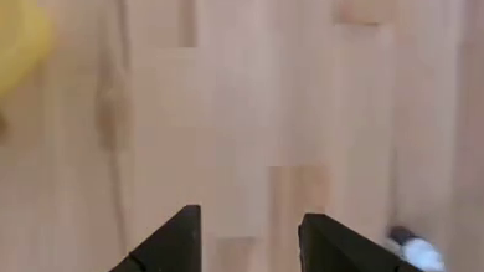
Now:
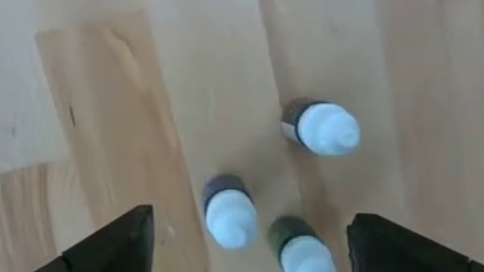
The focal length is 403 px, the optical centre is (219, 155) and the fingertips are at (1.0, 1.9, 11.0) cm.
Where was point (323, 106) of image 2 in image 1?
[421, 242]
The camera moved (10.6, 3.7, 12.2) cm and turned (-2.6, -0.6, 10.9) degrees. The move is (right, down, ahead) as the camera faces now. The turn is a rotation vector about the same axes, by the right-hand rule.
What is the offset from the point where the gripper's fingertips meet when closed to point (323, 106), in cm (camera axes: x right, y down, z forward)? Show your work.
In image 1: (421, 242)
Lens distortion: small
With the camera's turn undone = (421, 242) rotated by (2.6, 0.6, -10.9) degrees = (436, 184)
Shift in x = 436 - 323 = 113 px
Pixels from centre = 436 - 219 = 217 px
Depth = (focal length · move right - pixels from centre · move ahead) / shift = (403 · 10.6 - 217 · 12.2) / 113 = (4271.8 - 2647.4) / 113 = 1624.4 / 113 = 14.4 cm
Right of the camera = (x - centre x) · depth / focal length = (323 - 219) · 14.4 / 403 = 3.7 cm
Down from the camera = (y - centre y) · depth / focal length = (106 - 155) · 14.4 / 403 = -1.8 cm
From the fingertips = (right, down, depth) - fingertips = (3.7, -1.8, 14.4) - (1.0, 1.9, 11.0) = (2.7, -3.7, 3.4) cm
Between the fingers? no
